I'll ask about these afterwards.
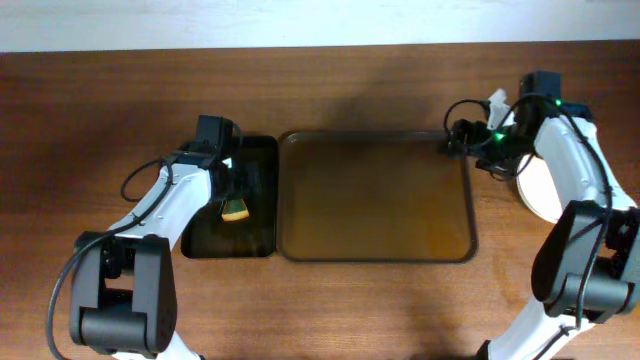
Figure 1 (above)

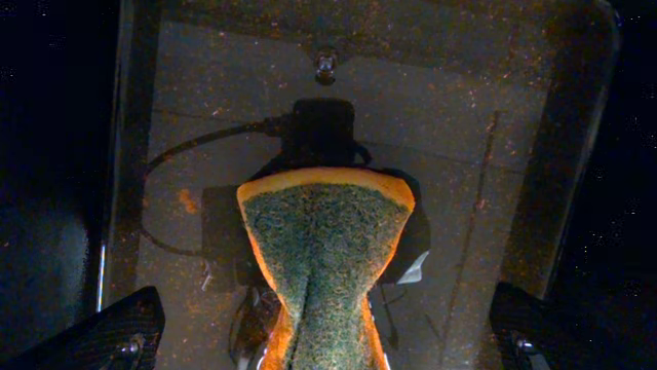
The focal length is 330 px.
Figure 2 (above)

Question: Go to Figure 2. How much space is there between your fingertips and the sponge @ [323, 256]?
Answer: 13 millimeters

